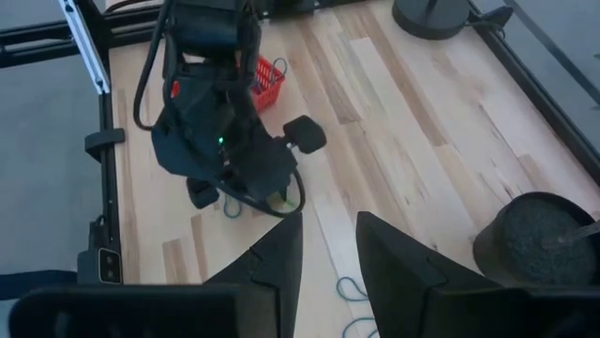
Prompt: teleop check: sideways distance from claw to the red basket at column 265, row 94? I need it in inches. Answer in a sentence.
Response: The TCP must translate sideways to align with the red basket at column 265, row 94, by 2.7 in left.

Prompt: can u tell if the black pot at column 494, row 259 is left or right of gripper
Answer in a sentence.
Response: The side of the gripper that the black pot at column 494, row 259 is on is the right.

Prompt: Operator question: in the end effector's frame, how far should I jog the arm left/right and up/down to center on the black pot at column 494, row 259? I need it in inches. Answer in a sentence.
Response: The sideways and vertical offset from the gripper's axis to the black pot at column 494, row 259 is 9.0 in right and 7.1 in down.

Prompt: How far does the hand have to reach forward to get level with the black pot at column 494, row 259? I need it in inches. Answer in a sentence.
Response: The gripper's remaining advance to be level with the black pot at column 494, row 259 is 8.6 in.

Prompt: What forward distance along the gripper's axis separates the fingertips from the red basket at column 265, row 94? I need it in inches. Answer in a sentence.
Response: The forward offset of the red basket at column 265, row 94 from the gripper's fingertips along the approach axis is 15.8 in.

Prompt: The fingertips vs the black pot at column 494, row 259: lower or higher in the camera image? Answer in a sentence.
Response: In the camera image, the fingertips appear higher than the black pot at column 494, row 259.

